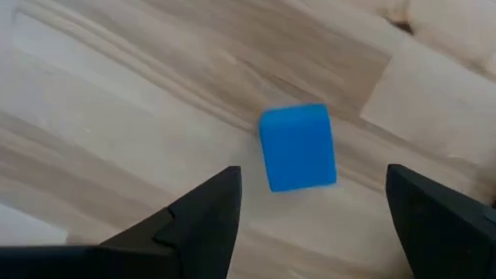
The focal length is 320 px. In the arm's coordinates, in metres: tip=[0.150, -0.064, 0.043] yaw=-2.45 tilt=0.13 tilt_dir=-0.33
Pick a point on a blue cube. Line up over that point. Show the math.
Blue cube: pixel (297, 146)
Spot straight below the gripper: (316, 151)
Error right in the picture ≈ -0.007 m
Error up in the picture ≈ 0.002 m
Picture right, in the arm's axes = (cos(yaw), sin(yaw)) = (cos(-2.45), sin(-2.45)) = (-0.770, -0.638)
Picture up, in the arm's axes = (-sin(yaw), cos(yaw)) = (0.638, -0.770)
Move = error right × picture right + error up × picture up = -0.007 × (-0.770, -0.638) + 0.002 × (0.638, -0.770) = (0.007, 0.003) m
Target = tip + move = (0.150, -0.064) + (0.007, 0.003) = (0.157, -0.061) m
Length of the move = √(0.007² + 0.003²) = 0.008 m
Already lined up (within 0.02 m)? 0.008 < 0.02, so yes
